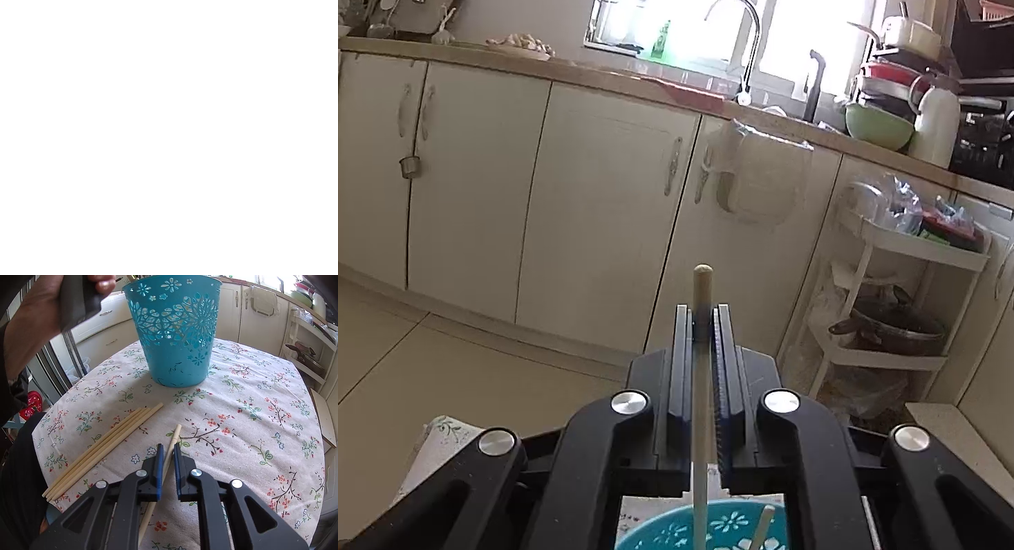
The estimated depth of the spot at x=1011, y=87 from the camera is 90cm.
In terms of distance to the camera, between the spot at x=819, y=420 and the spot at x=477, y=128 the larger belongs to the spot at x=477, y=128.
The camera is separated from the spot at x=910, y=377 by 103cm.
